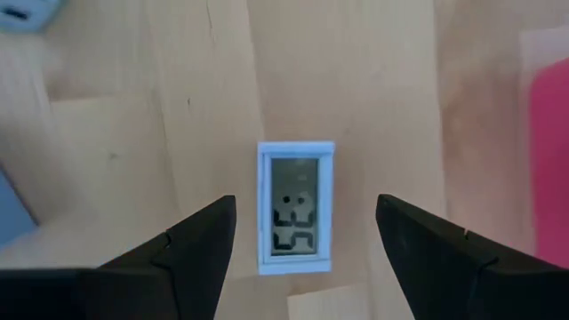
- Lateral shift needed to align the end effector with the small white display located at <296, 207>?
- left by 0.004 m
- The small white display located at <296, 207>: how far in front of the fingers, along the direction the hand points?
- 0.023 m
